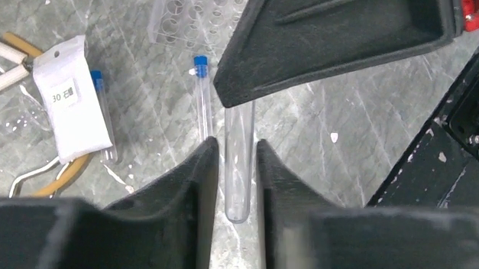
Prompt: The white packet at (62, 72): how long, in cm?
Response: about 9.5 centimetres

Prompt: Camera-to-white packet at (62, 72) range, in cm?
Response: about 26.9 centimetres

